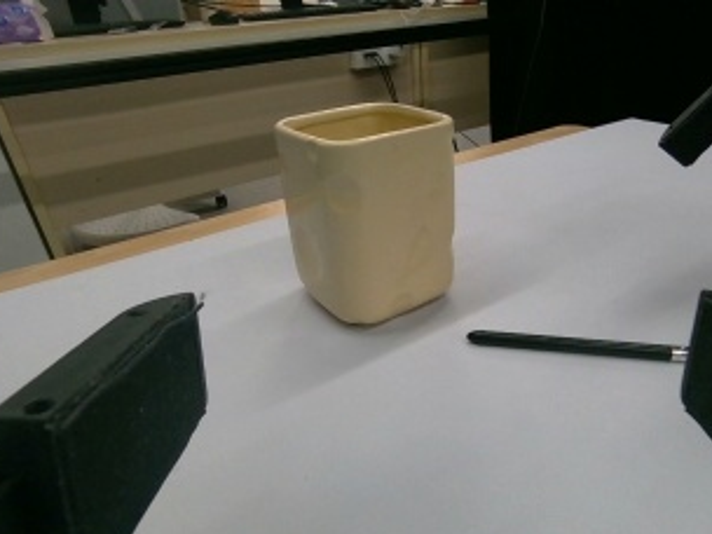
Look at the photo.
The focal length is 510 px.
> Measure the width of the cup located at (366, 176) from the image. Use centimeters. Return JSON.
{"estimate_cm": 9.4}
> Sanity check: how long is the cup located at (366, 176) really, in centimeters? Return JSON.
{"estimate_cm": 13.3}
> Need depth of the cup located at (366, 176) from the camera. Use centimeters. Return JSON.
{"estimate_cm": 24.6}
> How far is the thin black pen located at (633, 350) from me, looking through this camera, in centimeters? Return JSON.
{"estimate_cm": 25.6}
